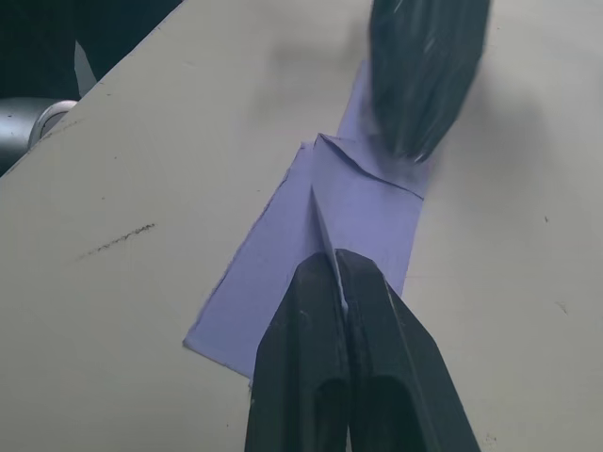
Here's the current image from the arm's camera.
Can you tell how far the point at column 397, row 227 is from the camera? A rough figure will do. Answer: Roughly 0.12 m from the viewpoint.
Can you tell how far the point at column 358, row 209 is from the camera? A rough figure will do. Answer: Roughly 0.12 m from the viewpoint.
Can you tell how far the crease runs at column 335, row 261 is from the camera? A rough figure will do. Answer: Roughly 0.08 m from the viewpoint.
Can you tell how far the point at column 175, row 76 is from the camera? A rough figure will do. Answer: Roughly 0.14 m from the viewpoint.
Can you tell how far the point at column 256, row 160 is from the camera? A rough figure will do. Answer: Roughly 0.13 m from the viewpoint.
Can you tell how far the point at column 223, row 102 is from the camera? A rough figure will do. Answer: Roughly 0.14 m from the viewpoint.
